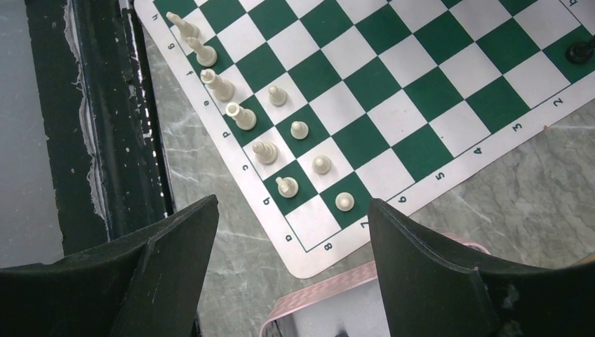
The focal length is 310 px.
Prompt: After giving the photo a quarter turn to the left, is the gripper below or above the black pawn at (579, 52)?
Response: below

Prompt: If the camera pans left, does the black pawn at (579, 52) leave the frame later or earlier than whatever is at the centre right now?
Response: earlier

